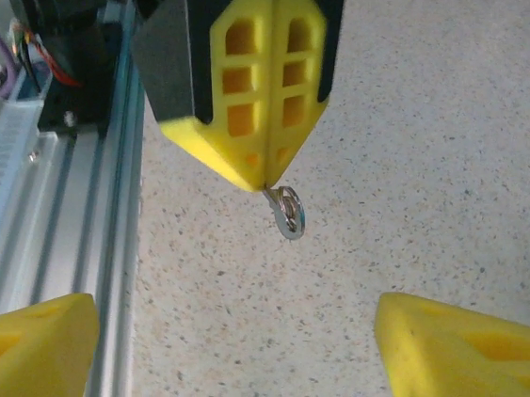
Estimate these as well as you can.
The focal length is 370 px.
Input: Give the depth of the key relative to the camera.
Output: 5 in
